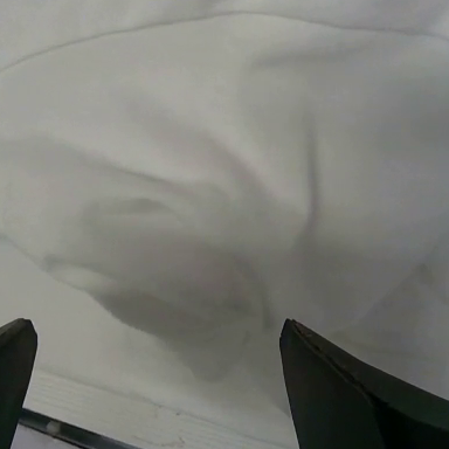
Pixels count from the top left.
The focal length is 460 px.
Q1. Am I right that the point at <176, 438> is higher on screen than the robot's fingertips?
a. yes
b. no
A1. b.

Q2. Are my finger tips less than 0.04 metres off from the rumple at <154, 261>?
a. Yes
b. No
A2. b.

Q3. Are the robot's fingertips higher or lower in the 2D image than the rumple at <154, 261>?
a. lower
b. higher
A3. a.

